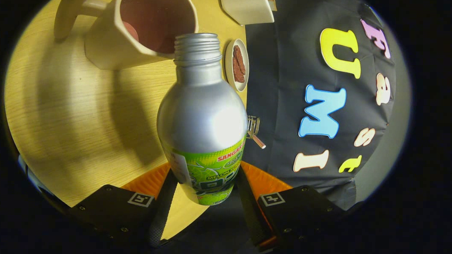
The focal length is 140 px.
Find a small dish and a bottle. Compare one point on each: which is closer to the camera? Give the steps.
Small dish: pixel (230, 78), depth ≈ 42.4 cm
Bottle: pixel (202, 112), depth ≈ 7.4 cm
Compare the depths: 7.4 < 42.4
Closer to the camera: bottle
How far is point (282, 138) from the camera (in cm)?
69.5
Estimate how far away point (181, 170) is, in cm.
9.2
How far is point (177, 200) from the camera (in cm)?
29.2
